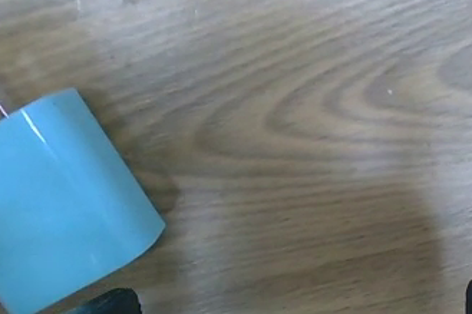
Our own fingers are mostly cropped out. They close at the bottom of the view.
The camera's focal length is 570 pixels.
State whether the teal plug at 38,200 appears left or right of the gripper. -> Left
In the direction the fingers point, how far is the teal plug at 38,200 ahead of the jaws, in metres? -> Approx. 0.006 metres
